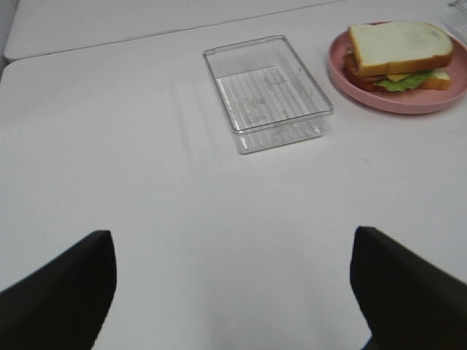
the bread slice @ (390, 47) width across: 13.3 cm
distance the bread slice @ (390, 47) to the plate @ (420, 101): 8.8 cm
